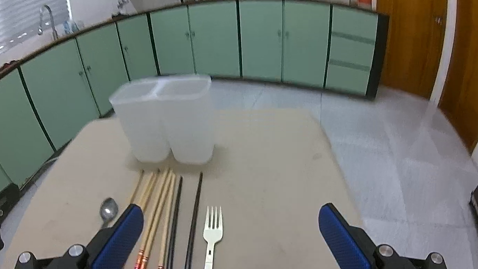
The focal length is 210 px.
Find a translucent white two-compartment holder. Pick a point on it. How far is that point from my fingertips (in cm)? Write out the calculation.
Where the fingertips would meet: pixel (233, 205), depth ≈ 12.9 cm
Translucent white two-compartment holder: pixel (166, 121), depth ≈ 29.0 cm
Ahead = object depth - fingertip depth = 29.0 - 12.9 = 16.1 cm
Right of the fingertips ≈ -9.3 cm
Down from the fingertips ≈ -7.2 cm
Distance = √(ahead² + right² + down²) = √(16.1² + (-9.3)² + (-7.2)²) = 19.9 cm
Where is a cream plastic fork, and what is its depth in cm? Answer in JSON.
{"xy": [210, 264], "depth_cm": 20.8}
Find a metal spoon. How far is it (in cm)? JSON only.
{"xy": [108, 211], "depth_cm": 26.1}
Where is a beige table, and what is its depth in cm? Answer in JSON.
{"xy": [265, 163], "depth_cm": 32.8}
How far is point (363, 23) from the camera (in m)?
1.141
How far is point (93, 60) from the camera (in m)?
1.280
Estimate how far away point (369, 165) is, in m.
0.977
